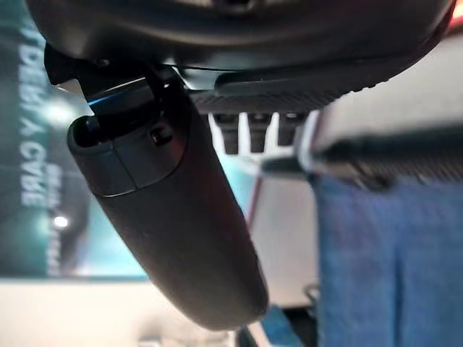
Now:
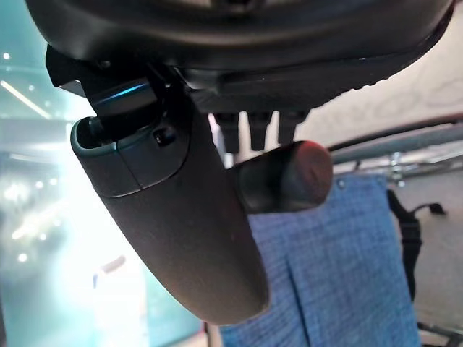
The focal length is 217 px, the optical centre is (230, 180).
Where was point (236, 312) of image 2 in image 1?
on the gripper
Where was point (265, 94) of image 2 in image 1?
on the gripper
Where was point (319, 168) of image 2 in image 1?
moved
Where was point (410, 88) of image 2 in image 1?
out of view
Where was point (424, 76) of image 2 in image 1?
out of view
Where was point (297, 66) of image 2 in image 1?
on the gripper
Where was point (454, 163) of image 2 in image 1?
out of view
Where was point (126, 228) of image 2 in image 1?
on the gripper
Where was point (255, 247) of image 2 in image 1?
on the gripper
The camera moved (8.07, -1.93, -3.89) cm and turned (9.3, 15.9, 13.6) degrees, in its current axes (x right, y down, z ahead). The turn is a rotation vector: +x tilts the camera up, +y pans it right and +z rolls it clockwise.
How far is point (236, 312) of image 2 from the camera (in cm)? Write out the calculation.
Same point in image 1: it moves with the camera, so can't triangulate
Depth ≈ 8.3 cm
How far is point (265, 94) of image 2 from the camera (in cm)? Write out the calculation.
Same point in image 1: it moves with the camera, so can't triangulate
Depth ≈ 6.4 cm
